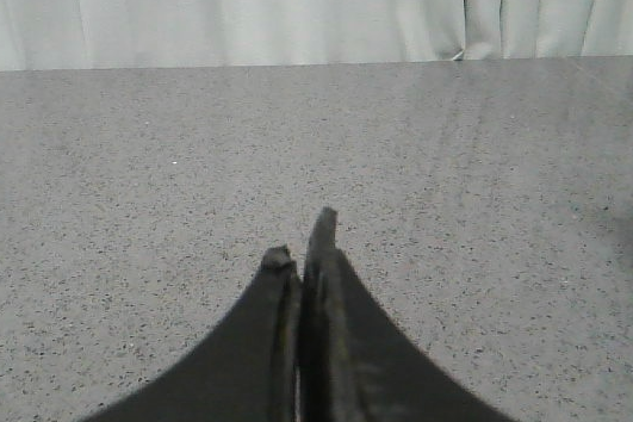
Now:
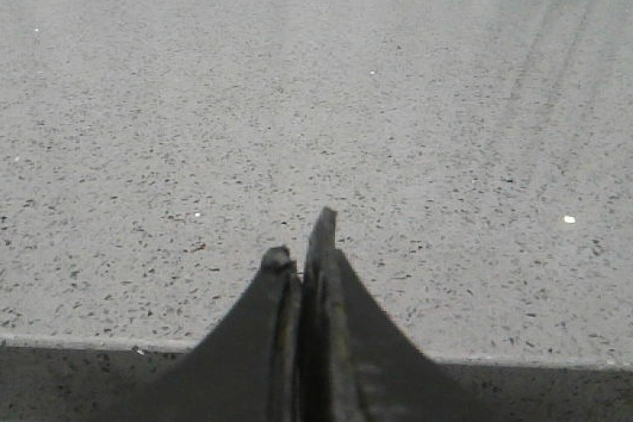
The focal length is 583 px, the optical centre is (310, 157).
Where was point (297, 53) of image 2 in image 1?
[237, 205]
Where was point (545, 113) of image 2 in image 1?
[436, 260]
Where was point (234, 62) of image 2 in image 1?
[185, 225]
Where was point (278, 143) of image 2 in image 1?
hidden
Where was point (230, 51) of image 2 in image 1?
[181, 211]
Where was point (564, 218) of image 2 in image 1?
hidden
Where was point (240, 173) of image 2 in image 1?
hidden
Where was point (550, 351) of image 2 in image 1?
out of view
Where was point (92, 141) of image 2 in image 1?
[76, 341]
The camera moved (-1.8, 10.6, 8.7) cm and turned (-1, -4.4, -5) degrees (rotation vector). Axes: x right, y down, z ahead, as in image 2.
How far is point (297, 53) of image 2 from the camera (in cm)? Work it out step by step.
Same point in image 1: (237, 205)
Lens distortion: small
Corrected for the turn = (237, 205) rotated by (1, 4.4, 5) degrees = (279, 190)
Disparity in y = 190 − 53 = 137 px
Pixels from centre = 190 − 157 = 33 px
Depth = (focal length × move down − pixels from centre × move ahead) / disparity = (583 × 10.6 − 33 × 8.7) / 137 = (6179.8 − 287.1) / 137 = 5892.7 / 137 = 43.0 cm
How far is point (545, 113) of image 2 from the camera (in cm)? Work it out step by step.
Same point in image 1: (436, 260)
Lens distortion: small
Corrected for the turn = (436, 260) rotated by (1, 4.4, 5) degrees = (474, 264)
Disparity in y = 264 − 113 = 151 px
Pixels from centre = 264 − 157 = 107 px
Depth = (focal length × move down − pixels from centre × move ahead) / disparity = (583 × 10.6 − 107 × 8.7) / 151 = (6179.8 − 930.9) / 151 = 5248.9 / 151 = 34.8 cm
